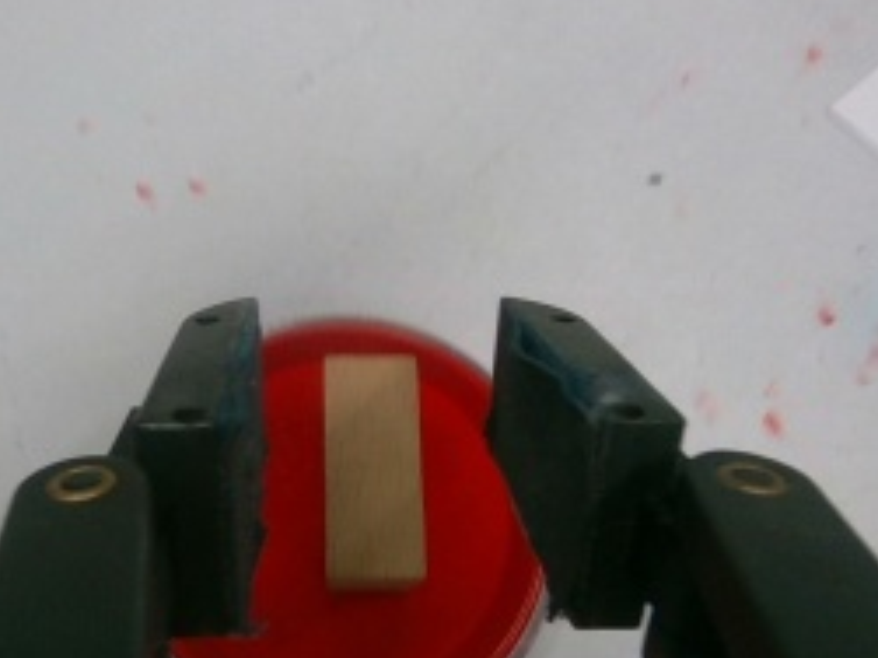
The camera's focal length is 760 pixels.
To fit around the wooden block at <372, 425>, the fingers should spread 1.7 centimetres.
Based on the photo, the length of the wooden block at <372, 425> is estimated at 4.2 centimetres.
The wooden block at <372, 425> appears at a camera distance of 13.7 centimetres.
